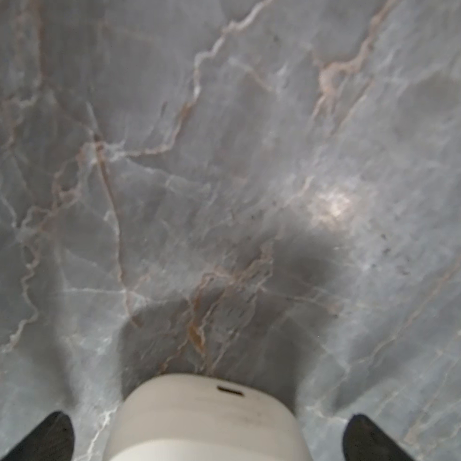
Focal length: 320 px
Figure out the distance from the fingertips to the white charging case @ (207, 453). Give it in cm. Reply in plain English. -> The gap from the gripper tips to the white charging case @ (207, 453) is around 2.1 centimetres.
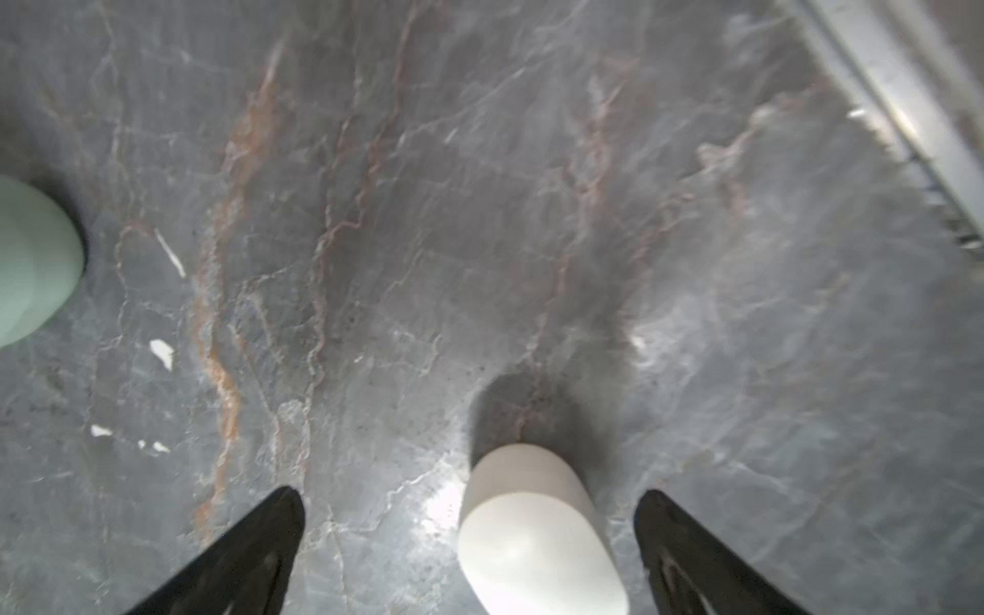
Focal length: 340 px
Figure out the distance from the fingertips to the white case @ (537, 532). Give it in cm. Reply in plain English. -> The gap from the gripper tips to the white case @ (537, 532) is around 2.0 centimetres.
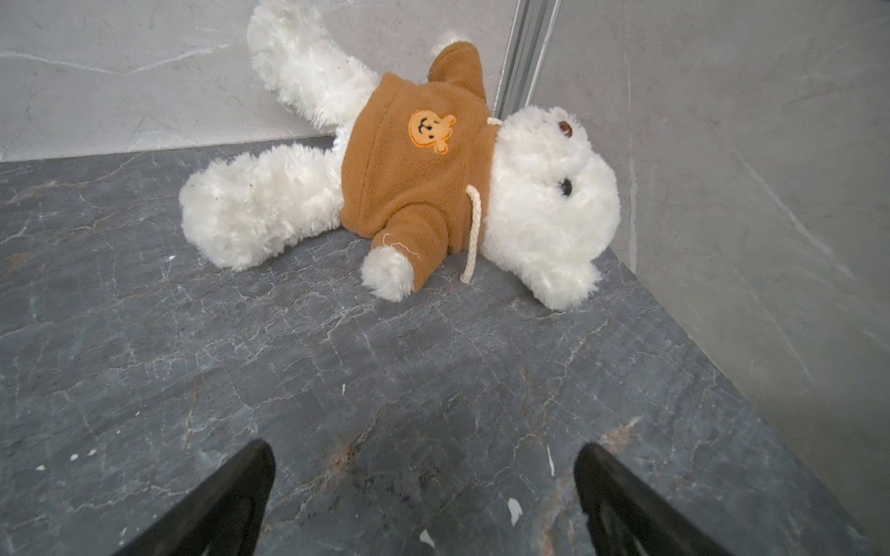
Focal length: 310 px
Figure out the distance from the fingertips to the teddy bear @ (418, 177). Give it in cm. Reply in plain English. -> The gap from the gripper tips to the teddy bear @ (418, 177) is around 16.7 centimetres.
